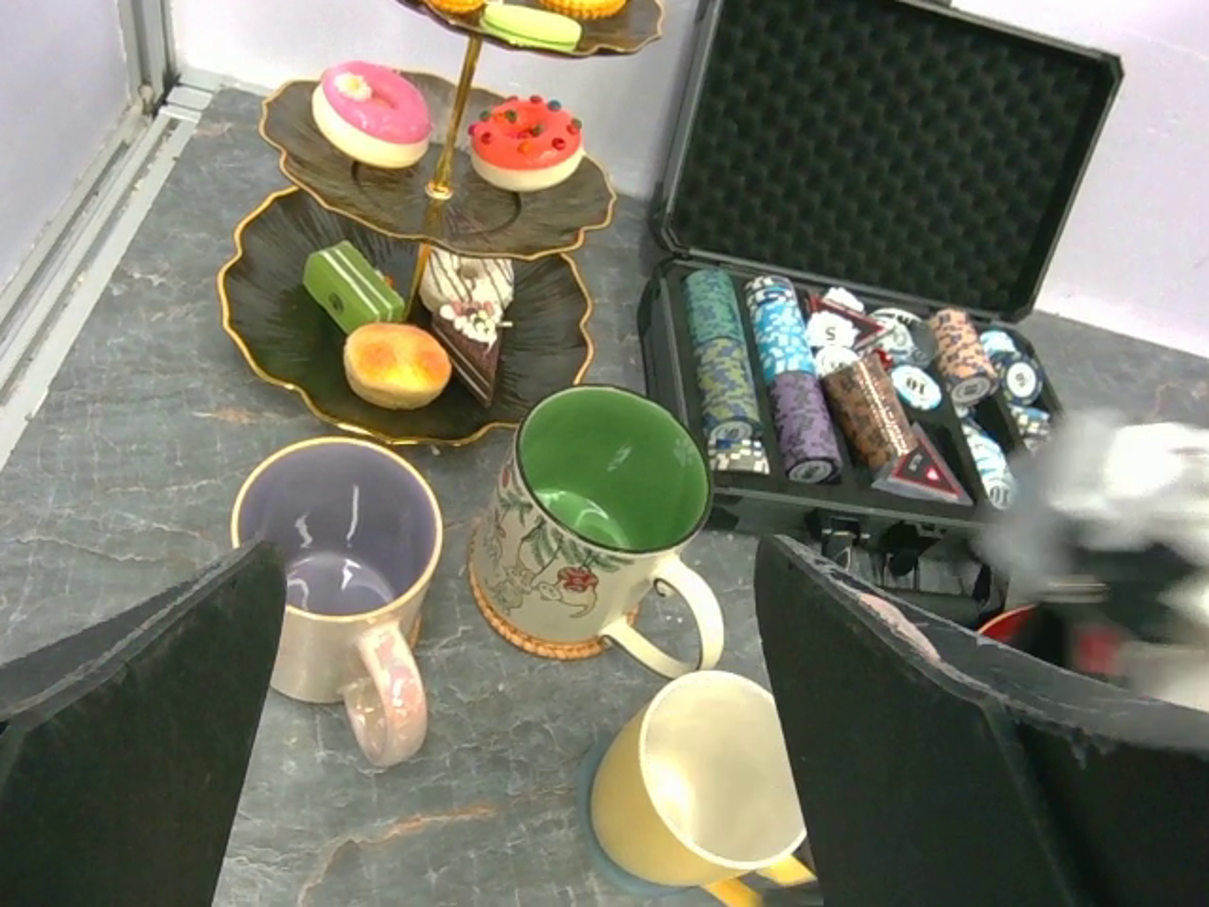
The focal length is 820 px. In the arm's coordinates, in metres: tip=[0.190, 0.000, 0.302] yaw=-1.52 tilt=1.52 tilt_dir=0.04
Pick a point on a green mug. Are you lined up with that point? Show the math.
Green mug: pixel (582, 433)
Going straight down, the gripper lands at: (363, 864)
Gap right in the image ≈ 0.090 m
Gap up in the image ≈ 0.205 m
Image right, in the arm's axes = (cos(yaw), sin(yaw)) = (cos(-1.52), sin(-1.52)) = (0.051, -0.999)
Image up, in the arm's axes = (-sin(yaw), cos(yaw)) = (0.999, 0.051)
Move = gap right × image right + gap up × image up = 0.090 × (0.051, -0.999) + 0.205 × (0.999, 0.051) = (0.209, -0.079) m
New position = tip + move = (0.190, 0.000) + (0.209, -0.079) = (0.399, -0.079) m
Distance to move = √(0.209² + (-0.079)²) = 0.223 m
Lined up (within 0.02 m)? 0.223 ≥ 0.02, so no
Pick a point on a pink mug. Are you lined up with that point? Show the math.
Pink mug: pixel (339, 505)
Going straight down, the gripper lands at: (363, 864)
Gap right in the image ≈ -0.035 m
Gap up in the image ≈ 0.140 m
Image right, in the arm's axes = (cos(yaw), sin(yaw)) = (cos(-1.52), sin(-1.52)) = (0.051, -0.999)
Image up, in the arm's axes = (-sin(yaw), cos(yaw)) = (0.999, 0.051)
Move = gap right × image right + gap up × image up = -0.035 × (0.051, -0.999) + 0.140 × (0.999, 0.051) = (0.138, 0.042) m
New position = tip + move = (0.190, 0.000) + (0.138, 0.042) = (0.328, 0.042) m
Distance to move = √(0.138² + 0.042²) = 0.144 m
Lined up (within 0.02 m)? 0.144 ≥ 0.02, so no
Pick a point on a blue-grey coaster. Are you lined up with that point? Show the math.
Blue-grey coaster: pixel (599, 858)
Going straight down, the gripper lands at: (363, 864)
Gap right in the image ≈ 0.116 m
Gap up in the image ≈ 0.006 m
Image right, in the arm's axes = (cos(yaw), sin(yaw)) = (cos(-1.52), sin(-1.52)) = (0.051, -0.999)
Image up, in the arm's axes = (-sin(yaw), cos(yaw)) = (0.999, 0.051)
Move = gap right × image right + gap up × image up = 0.116 × (0.051, -0.999) + 0.006 × (0.999, 0.051) = (0.012, -0.116) m
New position = tip + move = (0.190, 0.000) + (0.012, -0.116) = (0.202, -0.116) m
Distance to move = √(0.012² + (-0.116)²) = 0.117 m
Lined up (within 0.02 m)? 0.117 ≥ 0.02, so no
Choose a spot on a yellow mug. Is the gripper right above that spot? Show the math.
Yellow mug: pixel (694, 794)
Going straight down, the gripper lands at: (363, 864)
Gap right in the image ≈ 0.150 m
Gap up in the image ≈ 0.027 m
Image right, in the arm's axes = (cos(yaw), sin(yaw)) = (cos(-1.52), sin(-1.52)) = (0.051, -0.999)
Image up, in the arm's axes = (-sin(yaw), cos(yaw)) = (0.999, 0.051)
Move = gap right × image right + gap up × image up = 0.150 × (0.051, -0.999) + 0.027 × (0.999, 0.051) = (0.035, -0.148) m
New position = tip + move = (0.190, 0.000) + (0.035, -0.148) = (0.225, -0.148) m
Distance to move = √(0.035² + (-0.148)²) = 0.152 m
Lined up (within 0.02 m)? 0.152 ≥ 0.02, so no
